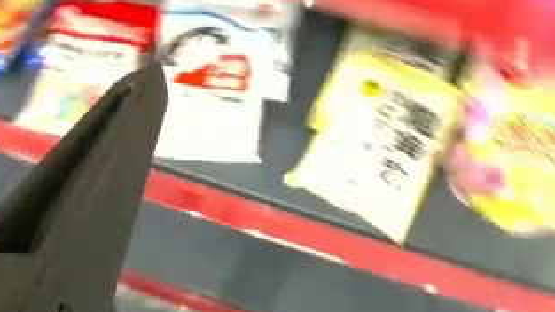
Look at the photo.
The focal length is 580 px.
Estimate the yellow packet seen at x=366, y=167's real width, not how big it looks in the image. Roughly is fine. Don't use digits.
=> twelve centimetres
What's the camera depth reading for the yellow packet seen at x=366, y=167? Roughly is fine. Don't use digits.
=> sixty-two centimetres
